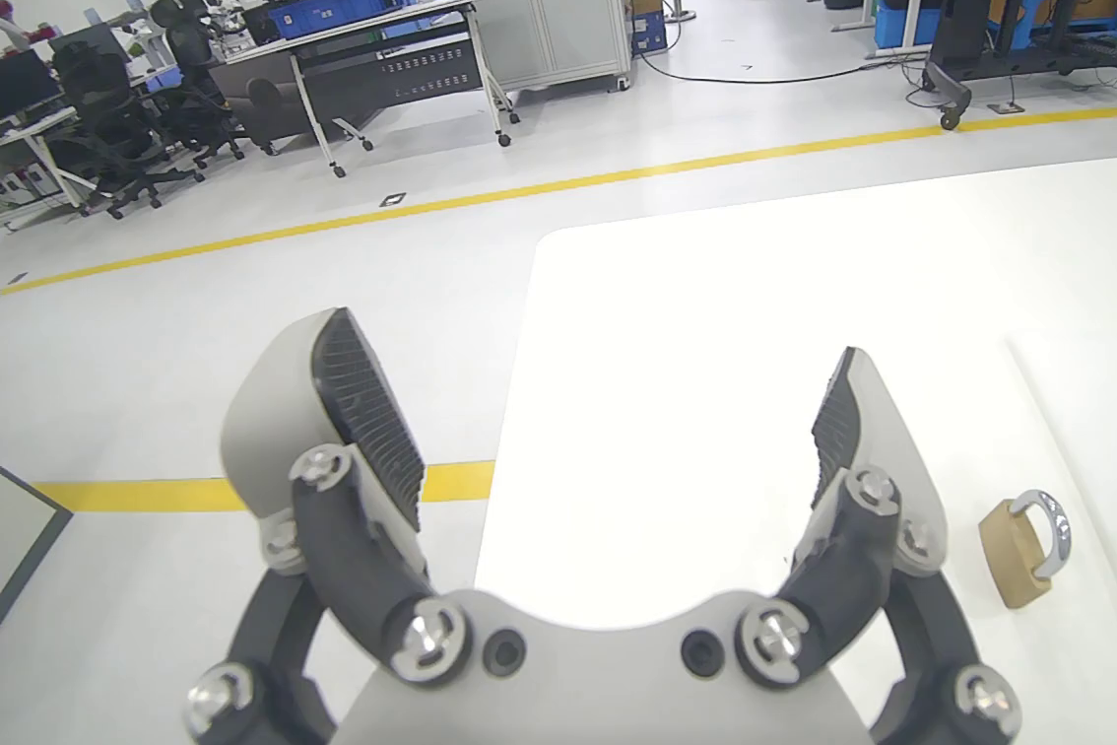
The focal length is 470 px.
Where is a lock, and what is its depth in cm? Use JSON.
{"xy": [1019, 553], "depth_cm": 21.5}
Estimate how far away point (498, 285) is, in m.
1.725
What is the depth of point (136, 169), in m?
3.236
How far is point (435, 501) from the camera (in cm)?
112.9
